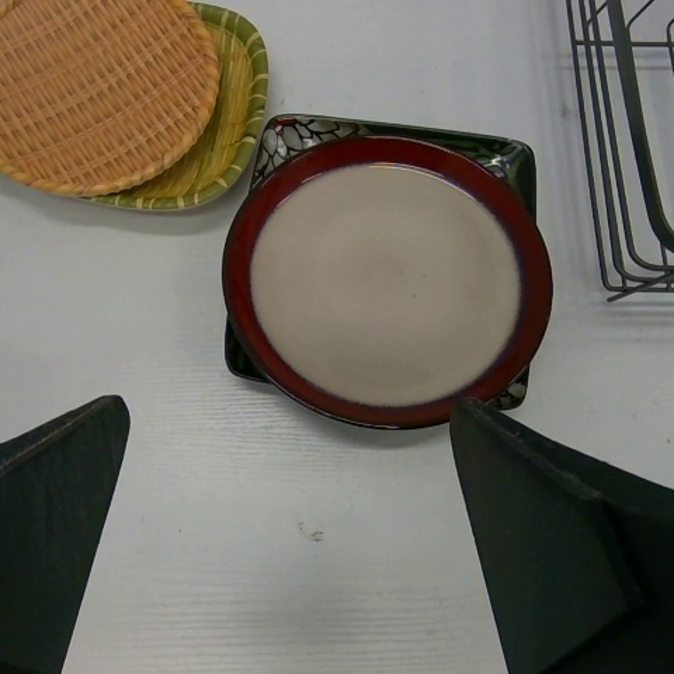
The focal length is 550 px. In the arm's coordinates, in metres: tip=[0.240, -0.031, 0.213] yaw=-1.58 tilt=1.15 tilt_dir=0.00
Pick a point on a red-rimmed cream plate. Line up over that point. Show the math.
Red-rimmed cream plate: pixel (386, 280)
Going straight down, the gripper lands at: (302, 459)
Offset right in the picture ≈ 0.053 m
Offset up in the picture ≈ 0.110 m
Picture right, in the arm's axes = (cos(yaw), sin(yaw)) = (cos(-1.58), sin(-1.58)) = (-0.009, -1.000)
Picture up, in the arm's axes = (-sin(yaw), cos(yaw)) = (1.000, -0.009)
Move = offset right · picture right + offset up · picture up = 0.053 · (-0.009, -1.000) + 0.110 · (1.000, -0.009) = (0.110, -0.054) m
Goal = tip + move = (0.240, -0.031) + (0.110, -0.054) = (0.350, -0.085) m
Distance to move = √(0.110² + (-0.054)²) = 0.123 m
Lined up to begin with (within 0.02 m)? 0.123 ≥ 0.02, so no
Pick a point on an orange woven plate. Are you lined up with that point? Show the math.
Orange woven plate: pixel (87, 89)
Going straight down, the gripper lands at: (302, 459)
Offset right in the picture ≈ -0.153 m
Offset up in the picture ≈ 0.252 m
Picture right, in the arm's axes = (cos(yaw), sin(yaw)) = (cos(-1.58), sin(-1.58)) = (-0.009, -1.000)
Picture up, in the arm's axes = (-sin(yaw), cos(yaw)) = (1.000, -0.009)
Move = offset right · picture right + offset up · picture up = -0.153 · (-0.009, -1.000) + 0.252 · (1.000, -0.009) = (0.253, 0.151) m
Goal = tip + move = (0.240, -0.031) + (0.253, 0.151) = (0.493, 0.120) m
Distance to move = √(0.253² + 0.151²) = 0.295 m
Lined up (within 0.02 m)? 0.295 ≥ 0.02, so no
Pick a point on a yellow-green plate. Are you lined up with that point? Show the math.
Yellow-green plate: pixel (228, 125)
Going straight down, the gripper lands at: (302, 459)
Offset right in the picture ≈ -0.055 m
Offset up in the picture ≈ 0.231 m
Picture right, in the arm's axes = (cos(yaw), sin(yaw)) = (cos(-1.58), sin(-1.58)) = (-0.009, -1.000)
Picture up, in the arm's axes = (-sin(yaw), cos(yaw)) = (1.000, -0.009)
Move = offset right · picture right + offset up · picture up = -0.055 · (-0.009, -1.000) + 0.231 · (1.000, -0.009) = (0.231, 0.053) m
Goal = tip + move = (0.240, -0.031) + (0.231, 0.053) = (0.471, 0.022) m
Distance to move = √(0.231² + 0.053²) = 0.237 m
Lined up (within 0.02 m)? 0.237 ≥ 0.02, so no
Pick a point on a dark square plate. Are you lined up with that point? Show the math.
Dark square plate: pixel (506, 152)
Going straight down, the gripper lands at: (302, 459)
Offset right in the picture ≈ 0.137 m
Offset up in the picture ≈ 0.203 m
Picture right, in the arm's axes = (cos(yaw), sin(yaw)) = (cos(-1.58), sin(-1.58)) = (-0.009, -1.000)
Picture up, in the arm's axes = (-sin(yaw), cos(yaw)) = (1.000, -0.009)
Move = offset right · picture right + offset up · picture up = 0.137 · (-0.009, -1.000) + 0.203 · (1.000, -0.009) = (0.202, -0.139) m
Goal = tip + move = (0.240, -0.031) + (0.202, -0.139) = (0.442, -0.170) m
Distance to move = √(0.202² + (-0.139)²) = 0.245 m
Lined up (within 0.02 m)? 0.245 ≥ 0.02, so no
